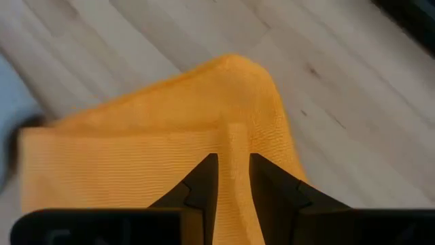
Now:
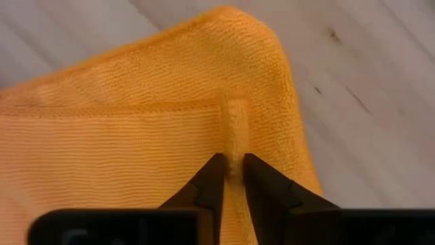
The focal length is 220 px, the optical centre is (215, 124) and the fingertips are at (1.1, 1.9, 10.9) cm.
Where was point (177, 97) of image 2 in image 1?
[195, 121]
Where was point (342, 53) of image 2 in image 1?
[321, 84]
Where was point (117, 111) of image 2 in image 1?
[147, 132]
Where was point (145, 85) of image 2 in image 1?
[172, 110]
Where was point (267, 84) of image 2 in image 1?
[263, 109]
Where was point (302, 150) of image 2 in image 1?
[294, 159]
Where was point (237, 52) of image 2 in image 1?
[240, 87]
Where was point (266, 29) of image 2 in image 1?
[261, 69]
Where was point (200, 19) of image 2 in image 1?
[211, 63]
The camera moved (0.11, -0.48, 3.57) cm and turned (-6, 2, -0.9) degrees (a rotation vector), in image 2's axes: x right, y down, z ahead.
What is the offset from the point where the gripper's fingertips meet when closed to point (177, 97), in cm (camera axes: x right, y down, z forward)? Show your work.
Match in image 1: (195, 121)
Lens distortion: small, but there's too little parallax to triangulate reliably
Estimated depth ~ 11.3 cm
Right of the camera = (x - centre x) * depth / focal length = (177 - 215) * 11.3 / 220 = -2.0 cm
Down from the camera = (y - centre y) * depth / focal length = (97 - 124) * 11.3 / 220 = -1.4 cm
Offset = (right, down, depth) - fingertips = (-2.0, -1.4, 11.3) - (1.1, 1.9, 10.9) = (-3.1, -3.3, 0.4) cm
Between the fingers? no
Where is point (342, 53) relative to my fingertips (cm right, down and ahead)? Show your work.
Match in image 1: (321, 84)
Lens distortion: small
With the camera's turn undone = (321, 84) rotated by (6, -2, 0.9) degrees = (315, 62)
Shift in x = 315 - 342 = -27 px
Pixels from centre = 315 - 215 = 100 px
Depth = (focal length * move right - pixels from centre * move ahead) / shift = (220 * 0.11 - 100 * 3.57) / (-27) = (24.2 - 357) / (-27) = -332.8 / (-27) = 12.3 cm
Right of the camera = (x - centre x) * depth / focal length = (342 - 215) * 12.3 / 220 = 7.1 cm
Down from the camera = (y - centre y) * depth / focal length = (53 - 124) * 12.3 / 220 = -4.0 cm
Offset = (right, down, depth) - fingertips = (7.1, -4.0, 12.3) - (1.1, 1.9, 10.9) = (6.0, -5.9, 1.4) cm
Between the fingers? no
